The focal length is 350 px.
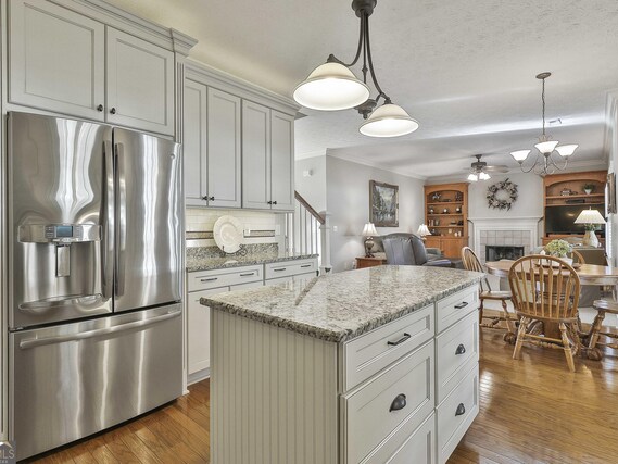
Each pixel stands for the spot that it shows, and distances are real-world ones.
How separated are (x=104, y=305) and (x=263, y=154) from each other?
205 cm

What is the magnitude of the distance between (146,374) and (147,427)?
30 cm

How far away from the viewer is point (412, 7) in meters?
2.31

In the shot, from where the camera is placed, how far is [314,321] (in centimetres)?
109

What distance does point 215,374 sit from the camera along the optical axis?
4.51 ft

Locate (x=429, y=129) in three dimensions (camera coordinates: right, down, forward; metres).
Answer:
(1.78, -1.51, 5.20)

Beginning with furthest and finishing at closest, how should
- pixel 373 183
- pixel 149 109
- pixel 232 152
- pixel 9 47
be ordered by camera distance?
1. pixel 373 183
2. pixel 232 152
3. pixel 149 109
4. pixel 9 47

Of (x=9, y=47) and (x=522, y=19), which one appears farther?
(x=522, y=19)

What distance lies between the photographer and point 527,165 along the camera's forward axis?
8389 mm

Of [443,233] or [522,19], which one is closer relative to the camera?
[522,19]

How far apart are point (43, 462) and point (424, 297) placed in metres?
2.08

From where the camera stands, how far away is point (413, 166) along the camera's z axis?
8461 mm

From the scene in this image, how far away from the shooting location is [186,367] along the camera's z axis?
2479 mm

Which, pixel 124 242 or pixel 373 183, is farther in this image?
pixel 373 183

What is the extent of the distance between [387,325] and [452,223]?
9.76m

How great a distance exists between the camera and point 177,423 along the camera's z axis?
211 cm

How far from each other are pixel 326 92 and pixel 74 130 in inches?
53.9

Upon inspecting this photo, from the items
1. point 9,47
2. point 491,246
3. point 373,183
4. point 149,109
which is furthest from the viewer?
point 491,246

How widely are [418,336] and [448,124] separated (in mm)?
4325

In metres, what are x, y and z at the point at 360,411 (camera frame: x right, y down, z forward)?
(0.16, 0.55, 1.07)

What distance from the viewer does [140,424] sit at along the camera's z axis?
2.09 m

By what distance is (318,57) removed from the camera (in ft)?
9.77

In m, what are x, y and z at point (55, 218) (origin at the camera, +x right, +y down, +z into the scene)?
(-1.32, -0.07, 1.74)
